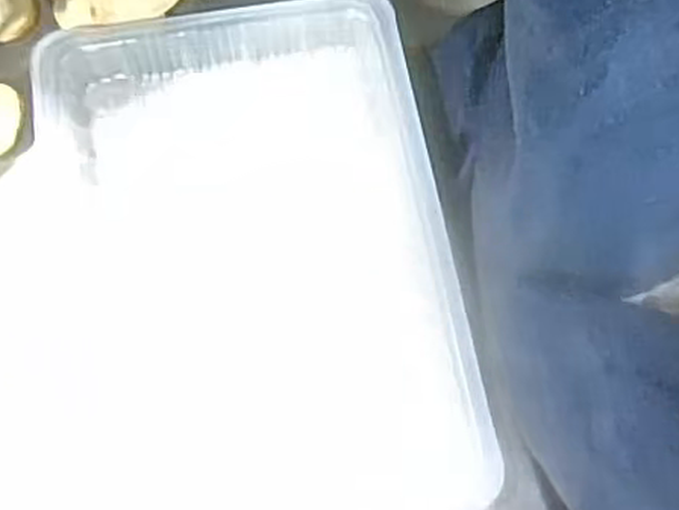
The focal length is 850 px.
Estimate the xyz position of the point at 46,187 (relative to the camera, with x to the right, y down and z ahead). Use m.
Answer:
(-0.119, -0.028, 0.347)

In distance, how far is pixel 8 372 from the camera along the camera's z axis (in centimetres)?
32.4

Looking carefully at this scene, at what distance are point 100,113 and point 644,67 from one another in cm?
22.7

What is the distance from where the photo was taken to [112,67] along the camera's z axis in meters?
0.353

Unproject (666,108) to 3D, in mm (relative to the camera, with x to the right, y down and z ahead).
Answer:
(79, -36, 204)

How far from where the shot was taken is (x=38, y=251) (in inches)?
13.46

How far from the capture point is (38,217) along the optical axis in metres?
0.345

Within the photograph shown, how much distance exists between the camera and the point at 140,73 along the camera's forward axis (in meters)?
0.355

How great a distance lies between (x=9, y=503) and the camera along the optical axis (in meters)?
0.304

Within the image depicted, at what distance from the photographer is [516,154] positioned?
251mm

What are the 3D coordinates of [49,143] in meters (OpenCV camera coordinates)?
(-0.119, -0.046, 0.348)

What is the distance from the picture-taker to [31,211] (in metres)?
0.344

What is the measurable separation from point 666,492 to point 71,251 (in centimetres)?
23.8

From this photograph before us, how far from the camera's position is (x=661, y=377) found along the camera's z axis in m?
0.209
